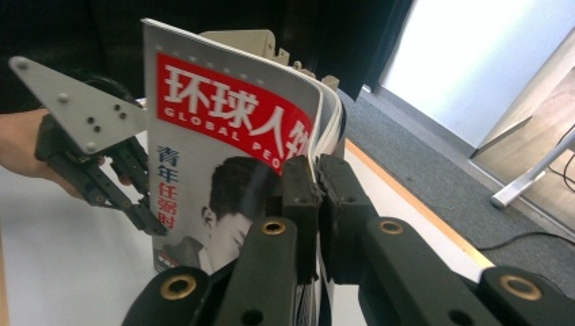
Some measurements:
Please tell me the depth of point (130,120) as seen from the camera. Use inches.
Close to 9.4 inches.

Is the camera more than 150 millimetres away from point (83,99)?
yes

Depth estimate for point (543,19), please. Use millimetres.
Looks like 1258 millimetres.

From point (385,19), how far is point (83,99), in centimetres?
~138.3 centimetres

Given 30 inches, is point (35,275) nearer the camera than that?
yes

